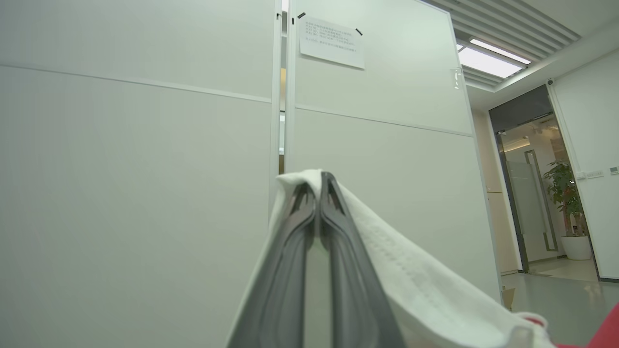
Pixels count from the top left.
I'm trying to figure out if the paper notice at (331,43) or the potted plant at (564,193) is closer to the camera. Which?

The paper notice

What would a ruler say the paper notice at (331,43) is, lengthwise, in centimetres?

30.5 centimetres

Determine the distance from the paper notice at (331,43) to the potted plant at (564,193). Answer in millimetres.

4561 millimetres

